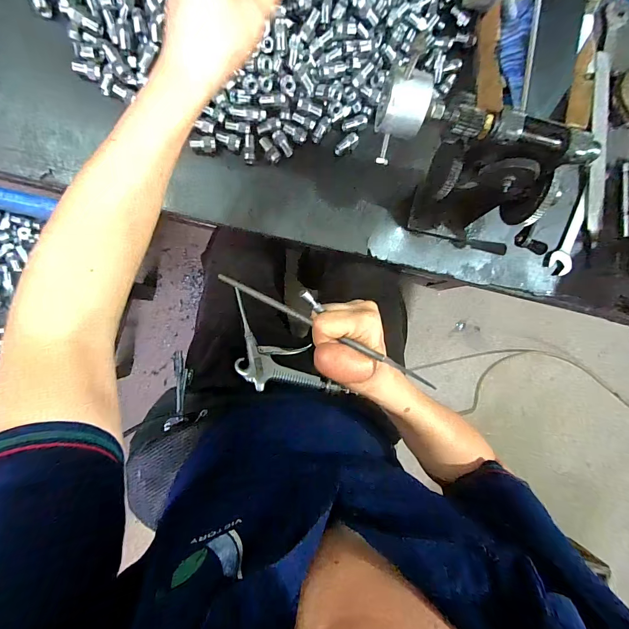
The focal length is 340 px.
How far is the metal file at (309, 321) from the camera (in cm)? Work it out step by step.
Edges: (217, 275), (436, 389)
Physical size ≈ 22.1 cm
Size in the image = √((436 − 217)² + (389 − 275)²) = 247 px
Distance from the camera = focal length × physical size / size in the image = 340 × 22.1 / 247 = 30.4 cm
